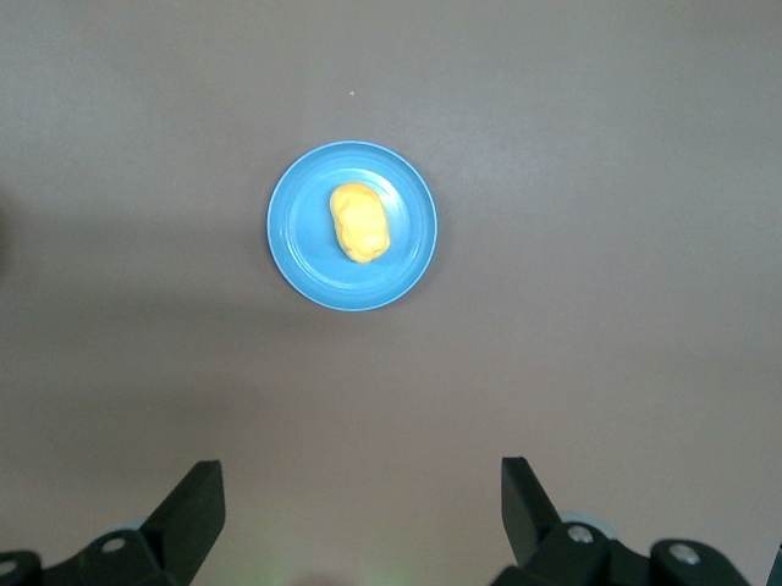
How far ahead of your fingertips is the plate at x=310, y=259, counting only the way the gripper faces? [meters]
Around 0.414 meters to go.

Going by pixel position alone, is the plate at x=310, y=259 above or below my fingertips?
In the picture, the plate at x=310, y=259 is above the fingertips.

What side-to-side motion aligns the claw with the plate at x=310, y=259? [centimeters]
About 8.5 centimeters left.

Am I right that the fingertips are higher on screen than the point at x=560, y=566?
Yes.

